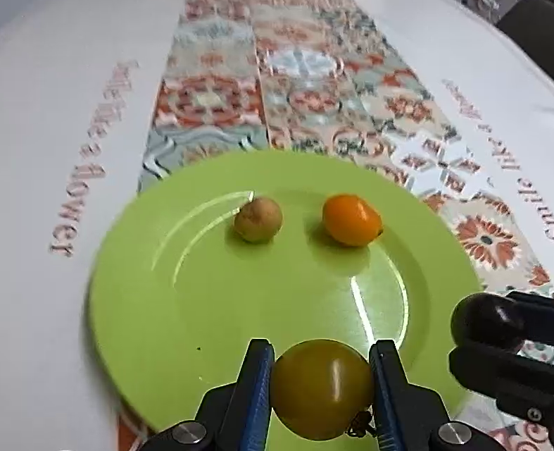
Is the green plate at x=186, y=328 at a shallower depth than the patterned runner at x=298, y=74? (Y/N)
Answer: Y
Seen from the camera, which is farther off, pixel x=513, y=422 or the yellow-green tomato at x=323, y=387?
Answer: pixel x=513, y=422
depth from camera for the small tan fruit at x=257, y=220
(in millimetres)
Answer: 255 mm
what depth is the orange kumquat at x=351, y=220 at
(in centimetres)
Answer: 25.4 cm
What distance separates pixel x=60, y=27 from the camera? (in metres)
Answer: 0.519 m
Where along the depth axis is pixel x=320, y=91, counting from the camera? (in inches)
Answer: 16.7 in
